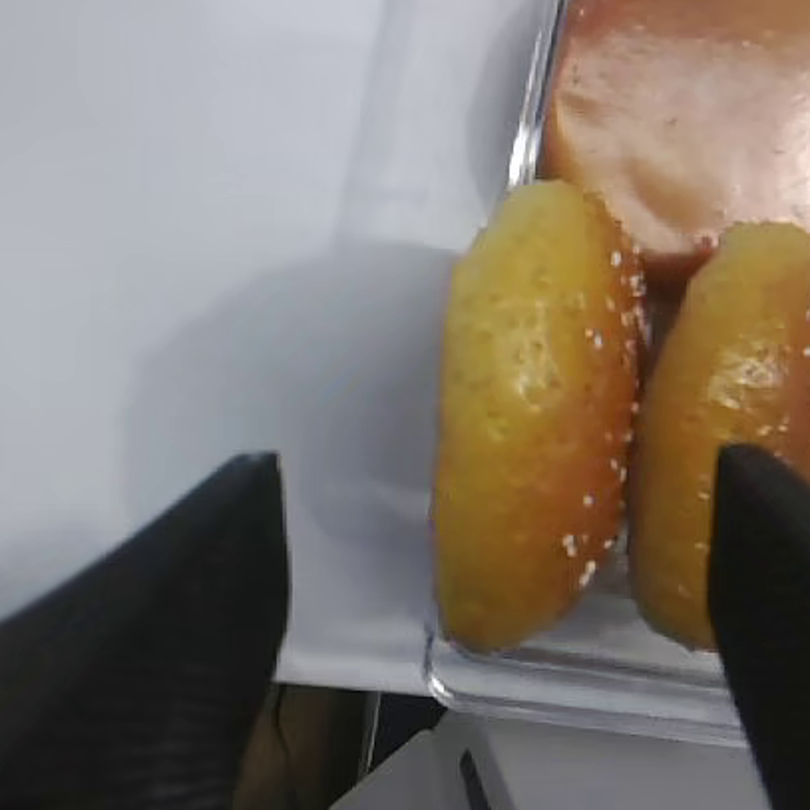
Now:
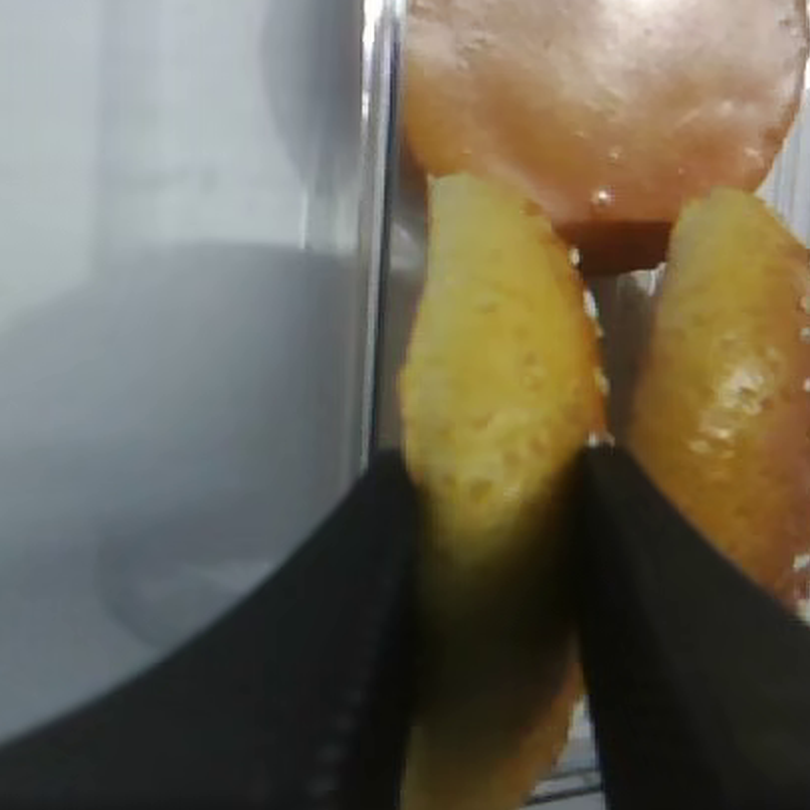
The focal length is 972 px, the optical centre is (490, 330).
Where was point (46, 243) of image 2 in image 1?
[304, 229]
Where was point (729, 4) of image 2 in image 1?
out of view
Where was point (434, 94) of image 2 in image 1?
[583, 147]
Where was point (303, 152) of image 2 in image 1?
[488, 189]
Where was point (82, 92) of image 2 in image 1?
[345, 131]
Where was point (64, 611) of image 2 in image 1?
hidden
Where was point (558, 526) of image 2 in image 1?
moved
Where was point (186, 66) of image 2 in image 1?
[415, 121]
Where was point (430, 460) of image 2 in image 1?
moved
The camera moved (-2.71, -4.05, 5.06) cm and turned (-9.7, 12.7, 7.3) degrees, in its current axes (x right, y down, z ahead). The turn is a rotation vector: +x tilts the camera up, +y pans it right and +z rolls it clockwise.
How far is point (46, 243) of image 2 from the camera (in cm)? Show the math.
Same point in image 1: (304, 229)
Lens distortion: small
Corrected for the turn = (304, 229) rotated by (9.7, -12.7, -7.3) degrees = (32, 86)
Shift in y = 86 − 243 = -157 px
Pixels from centre = 86 − 330 = -244 px
Depth = (focal length × move down − pixels from centre × move ahead) ÷ shift = (972 × (-4.05) − (-244) × 5.06) ÷ (-157) = (-3936.6 − (-1234.64)) ÷ (-157) = -2701.96 ÷ (-157) = 17.2 cm
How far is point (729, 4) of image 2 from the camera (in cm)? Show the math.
Same point in image 1: out of view, so can't triangulate
Estimated depth ≈ 19.3 cm
